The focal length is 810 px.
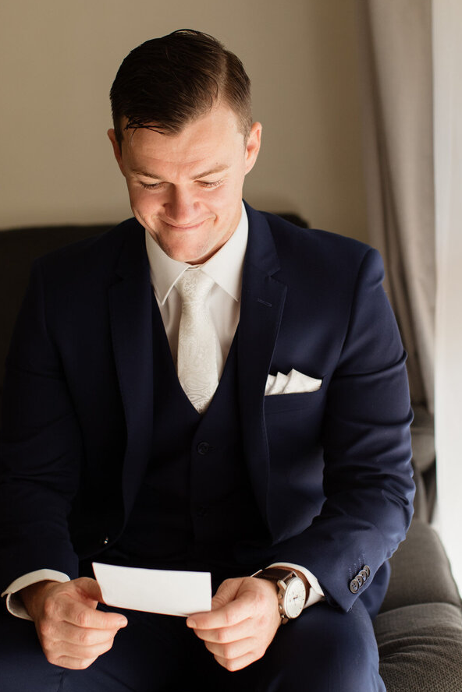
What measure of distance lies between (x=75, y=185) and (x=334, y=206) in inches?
34.5

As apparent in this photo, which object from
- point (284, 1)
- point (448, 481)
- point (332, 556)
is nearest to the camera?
point (332, 556)

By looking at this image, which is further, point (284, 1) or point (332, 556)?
point (284, 1)

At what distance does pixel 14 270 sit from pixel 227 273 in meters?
1.25

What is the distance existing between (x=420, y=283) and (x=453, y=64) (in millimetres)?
635

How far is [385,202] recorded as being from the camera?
2.36m

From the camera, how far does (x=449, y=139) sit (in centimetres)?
195

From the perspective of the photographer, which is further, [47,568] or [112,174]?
[112,174]

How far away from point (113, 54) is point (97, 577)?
2.06 m

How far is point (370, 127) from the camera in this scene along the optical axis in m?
2.32

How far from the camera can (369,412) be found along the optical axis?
4.42 feet

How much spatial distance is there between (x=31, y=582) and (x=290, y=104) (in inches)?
72.6

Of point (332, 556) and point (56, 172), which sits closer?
point (332, 556)

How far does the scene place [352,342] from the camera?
4.48ft

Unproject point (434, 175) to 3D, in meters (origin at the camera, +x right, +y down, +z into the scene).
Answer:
(0.53, -0.45, 2.10)

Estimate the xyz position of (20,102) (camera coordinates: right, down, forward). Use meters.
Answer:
(-0.71, -0.82, 2.72)

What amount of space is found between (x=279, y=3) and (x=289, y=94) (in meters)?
0.28

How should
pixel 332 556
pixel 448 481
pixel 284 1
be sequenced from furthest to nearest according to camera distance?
pixel 284 1, pixel 448 481, pixel 332 556

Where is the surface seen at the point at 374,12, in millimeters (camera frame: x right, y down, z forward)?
(382, -884, 2117)

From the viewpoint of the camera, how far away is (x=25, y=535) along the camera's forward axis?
51.0 inches

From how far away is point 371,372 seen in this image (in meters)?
1.36

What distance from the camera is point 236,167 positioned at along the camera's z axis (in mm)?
1236

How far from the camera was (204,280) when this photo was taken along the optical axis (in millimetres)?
1375
